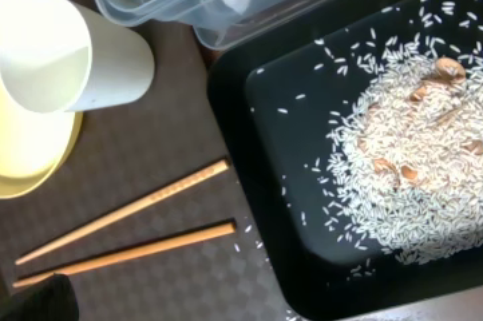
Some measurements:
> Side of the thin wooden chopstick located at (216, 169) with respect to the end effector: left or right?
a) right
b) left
b
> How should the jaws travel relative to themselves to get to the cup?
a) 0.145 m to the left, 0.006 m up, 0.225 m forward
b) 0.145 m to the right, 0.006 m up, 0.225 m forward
a
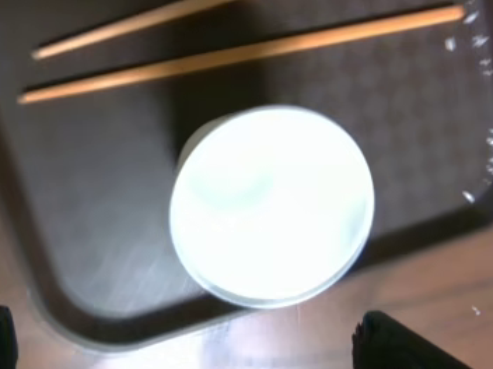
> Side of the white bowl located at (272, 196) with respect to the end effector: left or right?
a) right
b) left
a
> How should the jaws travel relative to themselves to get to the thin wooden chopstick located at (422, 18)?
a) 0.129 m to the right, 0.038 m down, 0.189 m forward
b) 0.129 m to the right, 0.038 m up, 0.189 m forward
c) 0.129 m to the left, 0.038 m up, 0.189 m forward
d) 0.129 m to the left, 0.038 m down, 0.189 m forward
b
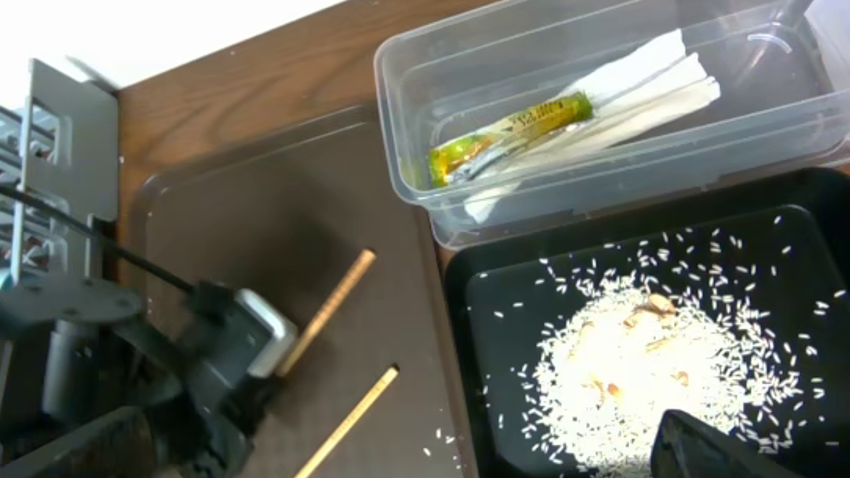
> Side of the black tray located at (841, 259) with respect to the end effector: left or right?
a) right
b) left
a
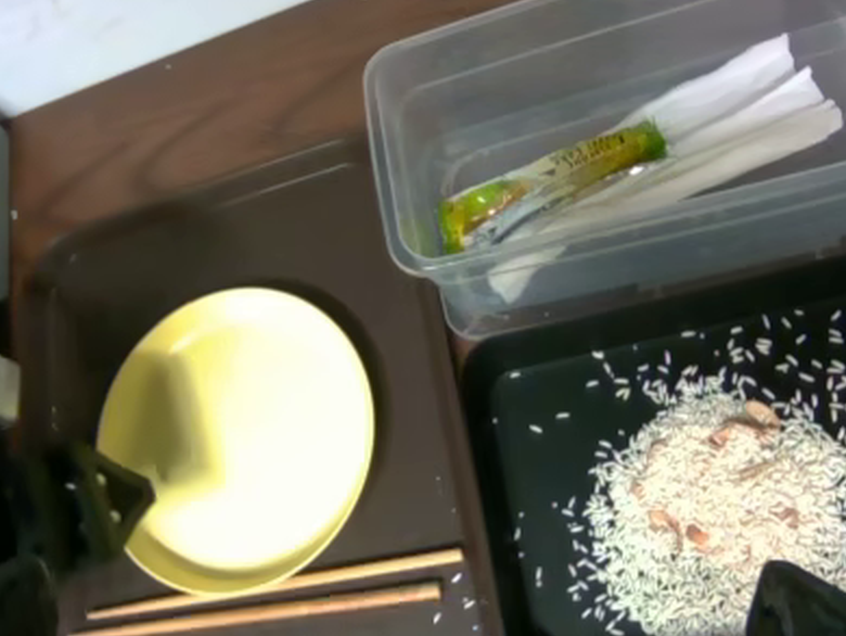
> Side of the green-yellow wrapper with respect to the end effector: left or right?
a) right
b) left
a
